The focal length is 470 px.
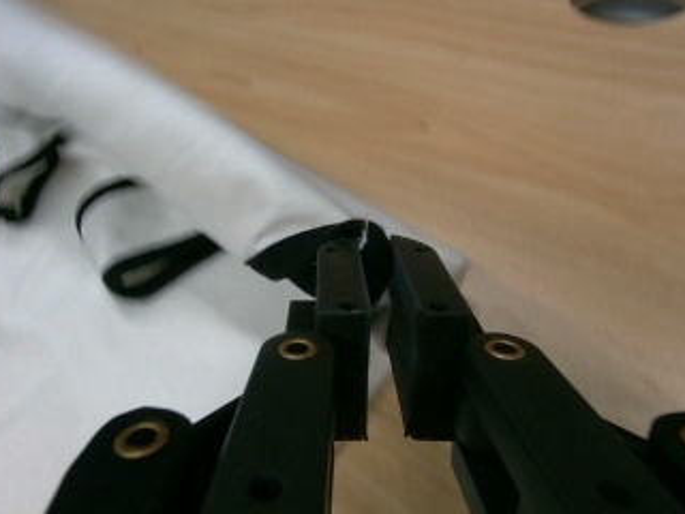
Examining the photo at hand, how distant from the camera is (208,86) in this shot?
238mm

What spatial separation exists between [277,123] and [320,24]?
0.238 ft

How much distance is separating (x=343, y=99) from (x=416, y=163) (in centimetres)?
5.3

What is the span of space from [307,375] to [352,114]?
157mm

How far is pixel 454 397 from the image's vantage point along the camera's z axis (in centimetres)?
7.7

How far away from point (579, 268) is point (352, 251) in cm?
8.3

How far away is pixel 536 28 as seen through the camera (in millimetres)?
201

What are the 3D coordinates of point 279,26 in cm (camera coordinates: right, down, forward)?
(-3.5, -12.6, 25.2)

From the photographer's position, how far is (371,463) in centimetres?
12.5

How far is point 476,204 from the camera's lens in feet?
0.529

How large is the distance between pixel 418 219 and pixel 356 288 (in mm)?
88

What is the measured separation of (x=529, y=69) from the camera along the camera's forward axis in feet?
0.622

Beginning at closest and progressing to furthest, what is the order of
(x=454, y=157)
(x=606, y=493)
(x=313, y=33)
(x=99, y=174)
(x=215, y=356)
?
(x=606, y=493)
(x=215, y=356)
(x=454, y=157)
(x=99, y=174)
(x=313, y=33)

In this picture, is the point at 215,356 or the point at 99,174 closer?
the point at 215,356

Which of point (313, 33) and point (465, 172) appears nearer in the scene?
point (465, 172)

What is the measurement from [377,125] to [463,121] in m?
0.034

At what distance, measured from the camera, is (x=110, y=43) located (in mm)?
292

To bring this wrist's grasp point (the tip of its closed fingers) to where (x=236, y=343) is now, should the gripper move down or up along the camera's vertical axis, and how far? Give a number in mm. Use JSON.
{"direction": "down", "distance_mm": 22}

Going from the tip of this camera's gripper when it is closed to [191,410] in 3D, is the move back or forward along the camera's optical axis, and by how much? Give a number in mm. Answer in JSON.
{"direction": "forward", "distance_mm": 25}

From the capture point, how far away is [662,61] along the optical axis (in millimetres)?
176

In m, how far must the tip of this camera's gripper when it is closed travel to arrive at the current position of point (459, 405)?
0.043

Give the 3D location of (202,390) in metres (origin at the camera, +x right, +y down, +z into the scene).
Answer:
(-0.044, 0.042, 0.145)

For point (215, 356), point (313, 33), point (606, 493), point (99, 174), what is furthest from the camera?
point (313, 33)

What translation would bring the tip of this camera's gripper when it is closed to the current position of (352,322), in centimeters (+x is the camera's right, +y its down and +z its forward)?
(-0.3, 0.4, -3.9)

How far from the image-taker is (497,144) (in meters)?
0.173

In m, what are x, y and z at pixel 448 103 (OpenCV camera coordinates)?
(0.043, -0.062, 0.190)

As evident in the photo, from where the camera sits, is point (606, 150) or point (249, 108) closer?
point (606, 150)
